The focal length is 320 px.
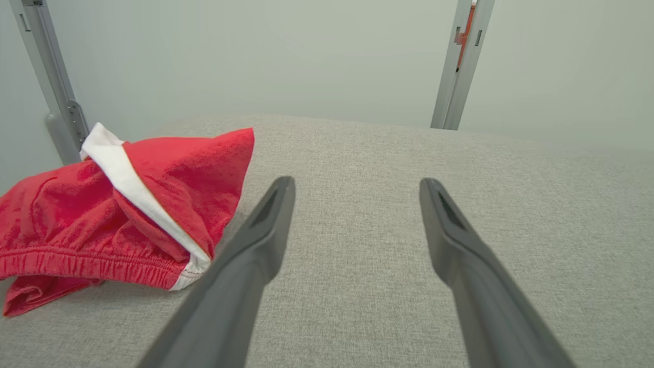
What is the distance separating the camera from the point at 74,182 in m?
0.213

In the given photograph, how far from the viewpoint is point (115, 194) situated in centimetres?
19.5

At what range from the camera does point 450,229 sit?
8.2 cm

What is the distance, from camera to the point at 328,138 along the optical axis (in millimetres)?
438

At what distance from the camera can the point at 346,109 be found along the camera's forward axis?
814mm

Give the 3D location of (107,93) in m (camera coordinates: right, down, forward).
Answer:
(-0.599, -0.247, 0.862)

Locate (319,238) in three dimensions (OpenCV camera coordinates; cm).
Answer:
(-0.6, 4.7, 27.4)

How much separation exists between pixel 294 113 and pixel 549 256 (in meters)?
0.686

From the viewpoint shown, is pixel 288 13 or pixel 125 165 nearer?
pixel 125 165

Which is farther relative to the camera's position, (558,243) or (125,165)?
(558,243)

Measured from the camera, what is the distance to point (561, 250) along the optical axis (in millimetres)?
266

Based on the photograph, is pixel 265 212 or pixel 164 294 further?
pixel 164 294

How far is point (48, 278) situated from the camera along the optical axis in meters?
0.222

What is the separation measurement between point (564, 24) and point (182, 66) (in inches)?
36.35

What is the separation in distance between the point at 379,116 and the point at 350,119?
0.253 ft

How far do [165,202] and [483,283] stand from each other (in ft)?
0.627

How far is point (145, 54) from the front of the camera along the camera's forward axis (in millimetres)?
794

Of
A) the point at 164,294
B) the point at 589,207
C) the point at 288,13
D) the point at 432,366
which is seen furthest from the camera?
the point at 288,13

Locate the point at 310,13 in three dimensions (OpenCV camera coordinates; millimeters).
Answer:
(-37, -390, 698)

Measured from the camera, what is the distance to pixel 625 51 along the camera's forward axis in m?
0.656

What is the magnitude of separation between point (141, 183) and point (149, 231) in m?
0.032

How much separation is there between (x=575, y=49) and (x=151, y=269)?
2.997 ft

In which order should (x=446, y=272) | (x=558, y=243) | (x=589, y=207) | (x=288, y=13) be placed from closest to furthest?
(x=446, y=272)
(x=558, y=243)
(x=589, y=207)
(x=288, y=13)
